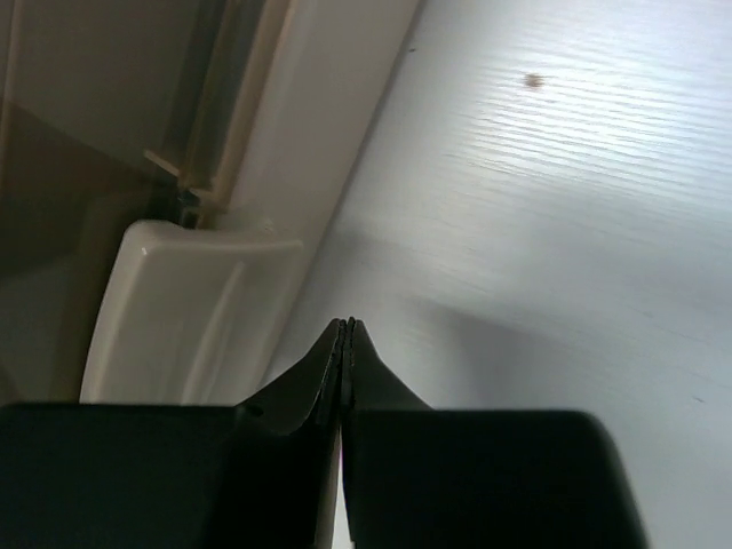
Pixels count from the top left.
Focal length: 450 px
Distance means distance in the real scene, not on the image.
Between point (x=328, y=371) and point (x=630, y=427), the distance is six inches.
The distance from the camera to point (x=461, y=303) comes out to eight inches.
The picture puts point (x=328, y=371) at a depth of four inches.
